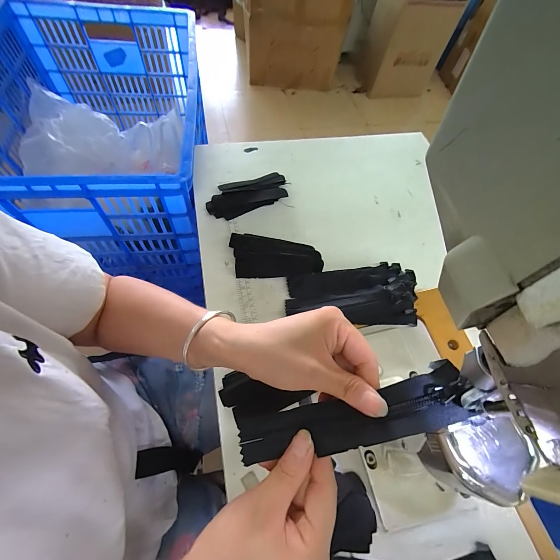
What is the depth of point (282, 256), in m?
0.427
